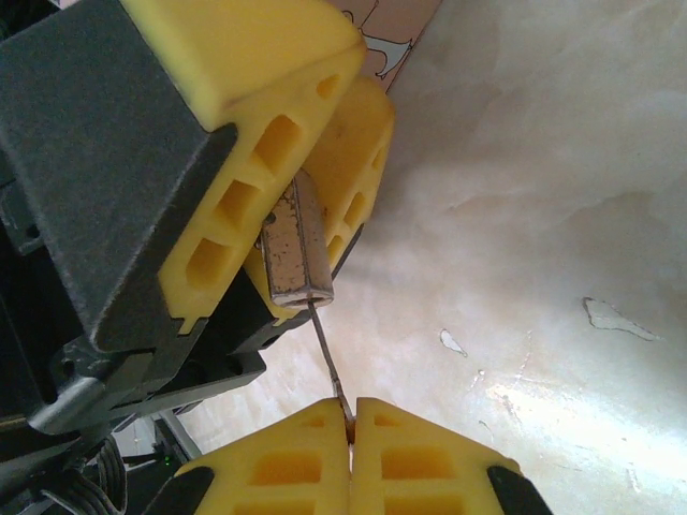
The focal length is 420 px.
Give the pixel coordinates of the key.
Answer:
(329, 359)

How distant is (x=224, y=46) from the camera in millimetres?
65

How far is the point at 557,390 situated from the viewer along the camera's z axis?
0.116 metres

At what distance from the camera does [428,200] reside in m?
0.146

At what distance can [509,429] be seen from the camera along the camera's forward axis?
0.426 feet

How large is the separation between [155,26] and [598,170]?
100 mm

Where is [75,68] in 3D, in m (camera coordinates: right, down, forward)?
(-0.045, -0.032, 0.070)

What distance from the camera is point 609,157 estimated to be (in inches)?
3.93

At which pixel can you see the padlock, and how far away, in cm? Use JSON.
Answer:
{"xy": [292, 252], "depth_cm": 8.4}

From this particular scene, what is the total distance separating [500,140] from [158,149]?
0.096 metres

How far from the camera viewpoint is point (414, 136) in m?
0.148

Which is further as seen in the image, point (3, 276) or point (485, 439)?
point (485, 439)

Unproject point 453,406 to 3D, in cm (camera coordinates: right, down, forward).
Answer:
(3.8, 5.0, 14.7)

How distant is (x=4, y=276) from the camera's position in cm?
7.6

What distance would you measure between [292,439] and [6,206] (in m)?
0.069

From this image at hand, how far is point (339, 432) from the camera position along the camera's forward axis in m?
0.074

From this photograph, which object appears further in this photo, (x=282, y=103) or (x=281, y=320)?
(x=281, y=320)

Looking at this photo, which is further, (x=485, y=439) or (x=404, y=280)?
(x=404, y=280)
